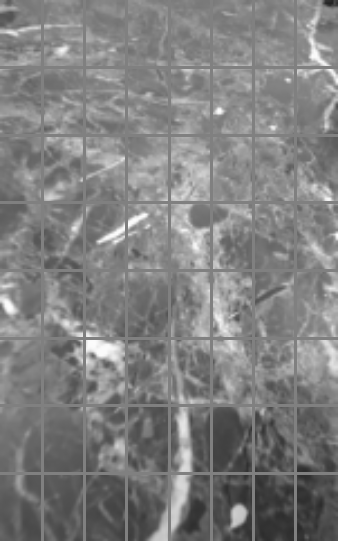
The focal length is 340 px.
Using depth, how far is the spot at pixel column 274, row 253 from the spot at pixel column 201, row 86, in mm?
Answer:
Approximately 137 mm
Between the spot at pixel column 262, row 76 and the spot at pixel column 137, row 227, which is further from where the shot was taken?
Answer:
The spot at pixel column 262, row 76
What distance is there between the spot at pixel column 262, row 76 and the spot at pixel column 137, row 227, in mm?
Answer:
Approximately 151 mm
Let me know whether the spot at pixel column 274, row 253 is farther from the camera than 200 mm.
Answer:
No
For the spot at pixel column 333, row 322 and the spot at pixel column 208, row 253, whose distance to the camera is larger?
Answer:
The spot at pixel column 208, row 253
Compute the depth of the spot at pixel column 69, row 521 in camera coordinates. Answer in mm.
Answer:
Approximately 84 mm
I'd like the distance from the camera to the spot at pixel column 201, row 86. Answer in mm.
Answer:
Approximately 237 mm
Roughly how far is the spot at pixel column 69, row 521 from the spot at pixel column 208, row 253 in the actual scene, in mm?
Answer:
Approximately 108 mm
